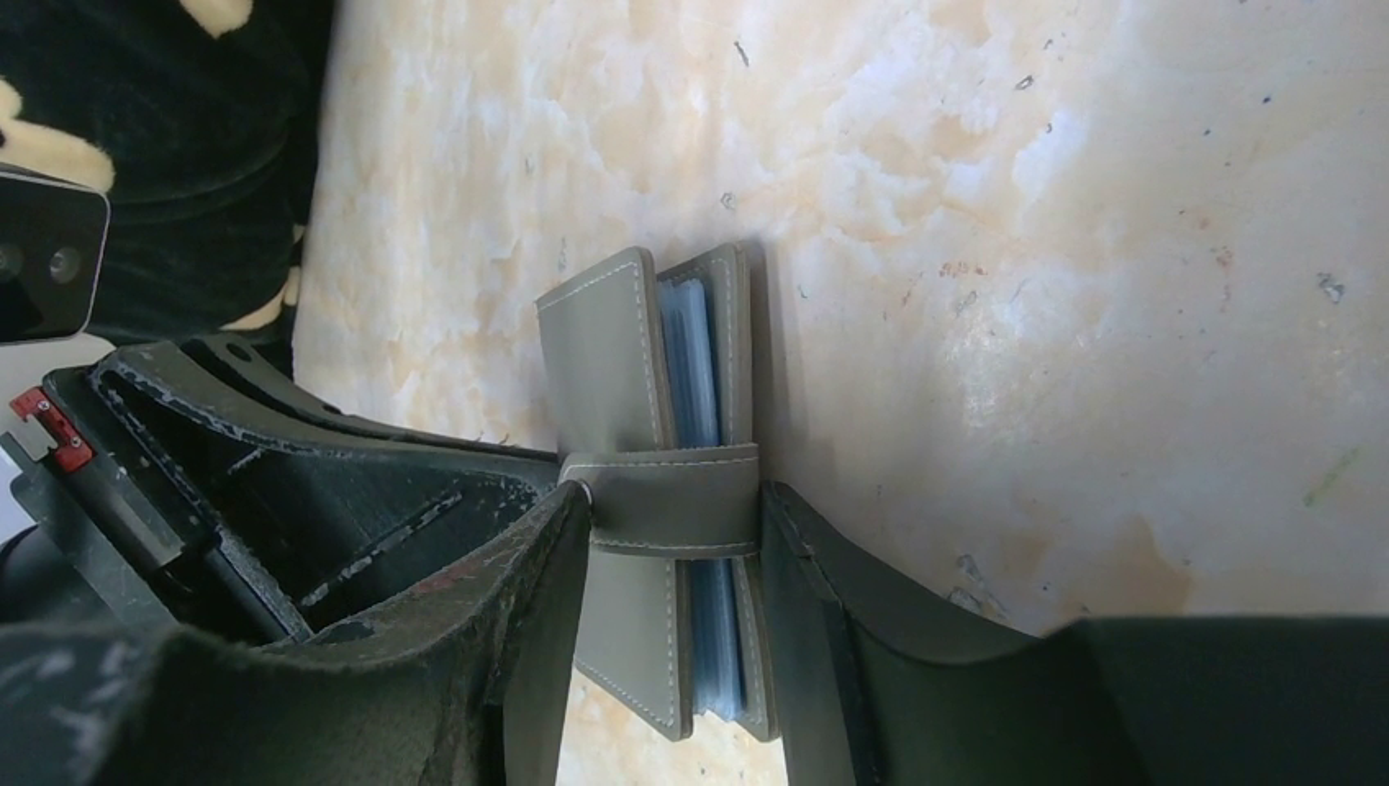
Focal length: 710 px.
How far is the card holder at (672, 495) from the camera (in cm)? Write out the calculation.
Physical span ≈ 10.3 cm
Edge pixels: (640, 248), (672, 739)
Span in pixels = √((672 - 640)² + (739 - 248)²) = 492 px
Distance = focal length × physical span / span in pixels = 710 × 10.3 / 492 = 14.9 cm
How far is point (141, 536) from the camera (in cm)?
16.5
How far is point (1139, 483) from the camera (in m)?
0.10
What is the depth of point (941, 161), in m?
0.12
